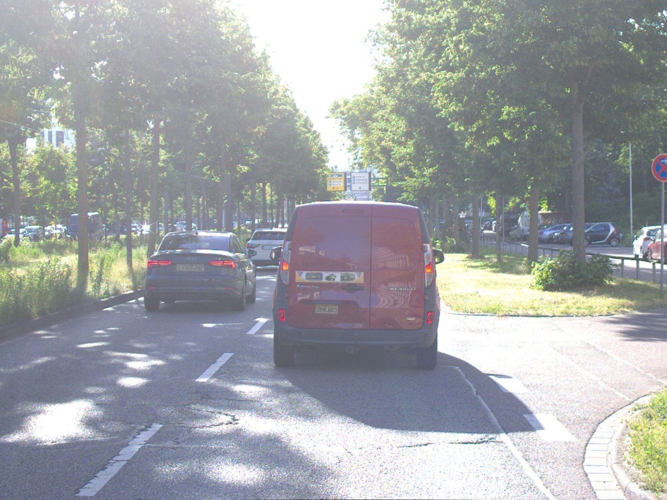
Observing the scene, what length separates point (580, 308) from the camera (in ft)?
78.4

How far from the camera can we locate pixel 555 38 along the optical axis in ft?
96.5

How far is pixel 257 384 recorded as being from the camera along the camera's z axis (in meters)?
13.6

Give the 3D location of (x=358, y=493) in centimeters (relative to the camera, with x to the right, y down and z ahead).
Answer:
(15, 140, 827)

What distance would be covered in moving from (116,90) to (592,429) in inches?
899

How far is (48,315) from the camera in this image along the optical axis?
68.2ft

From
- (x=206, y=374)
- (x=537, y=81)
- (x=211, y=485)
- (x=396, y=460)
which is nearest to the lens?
(x=211, y=485)

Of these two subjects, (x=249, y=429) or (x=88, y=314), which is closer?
(x=249, y=429)

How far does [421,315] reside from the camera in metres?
14.2

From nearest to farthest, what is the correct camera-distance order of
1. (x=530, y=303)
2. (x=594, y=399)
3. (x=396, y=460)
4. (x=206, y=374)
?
(x=396, y=460), (x=594, y=399), (x=206, y=374), (x=530, y=303)

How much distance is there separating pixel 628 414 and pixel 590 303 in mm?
13477

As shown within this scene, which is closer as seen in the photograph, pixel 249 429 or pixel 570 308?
pixel 249 429

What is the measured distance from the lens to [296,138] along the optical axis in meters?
78.1

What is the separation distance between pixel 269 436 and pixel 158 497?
220cm

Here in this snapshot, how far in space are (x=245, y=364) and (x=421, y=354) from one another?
1979mm

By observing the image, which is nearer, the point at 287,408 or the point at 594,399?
the point at 287,408

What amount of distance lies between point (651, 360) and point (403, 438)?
22.4 feet

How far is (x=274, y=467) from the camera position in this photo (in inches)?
355

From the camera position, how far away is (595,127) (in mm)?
31642

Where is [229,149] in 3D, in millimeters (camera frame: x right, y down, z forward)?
(-4452, -4273, 61305)

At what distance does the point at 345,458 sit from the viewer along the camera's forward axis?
30.8 ft

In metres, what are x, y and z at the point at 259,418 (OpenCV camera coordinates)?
(-0.58, 1.31, 11.19)

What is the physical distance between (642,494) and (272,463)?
2.49 meters
